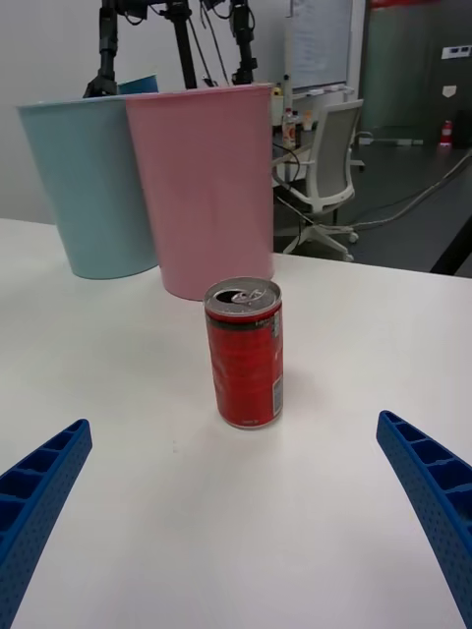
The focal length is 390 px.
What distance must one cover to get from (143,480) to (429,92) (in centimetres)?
696.7

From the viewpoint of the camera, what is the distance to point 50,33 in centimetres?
154.6

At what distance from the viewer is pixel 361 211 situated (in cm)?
337.5

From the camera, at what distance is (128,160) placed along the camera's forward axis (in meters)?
0.478

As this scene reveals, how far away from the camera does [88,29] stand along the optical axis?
1.694 metres

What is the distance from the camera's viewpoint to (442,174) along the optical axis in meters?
4.341

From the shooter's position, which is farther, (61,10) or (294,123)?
(294,123)

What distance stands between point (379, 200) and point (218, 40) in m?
2.001

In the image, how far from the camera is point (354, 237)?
2.764m

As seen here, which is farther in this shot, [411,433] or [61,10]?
[61,10]

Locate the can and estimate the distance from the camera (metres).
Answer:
(245, 352), 0.250 metres

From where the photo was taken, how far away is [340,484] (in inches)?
9.60

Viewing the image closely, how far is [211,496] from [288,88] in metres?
3.315

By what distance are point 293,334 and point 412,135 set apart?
22.373 feet

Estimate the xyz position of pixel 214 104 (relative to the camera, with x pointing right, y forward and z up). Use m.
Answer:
(-0.016, 0.352, 0.196)

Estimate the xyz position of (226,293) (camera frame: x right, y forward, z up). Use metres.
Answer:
(-0.004, 0.267, 0.017)

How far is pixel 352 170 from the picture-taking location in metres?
4.792

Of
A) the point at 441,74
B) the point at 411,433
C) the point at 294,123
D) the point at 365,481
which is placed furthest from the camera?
the point at 441,74
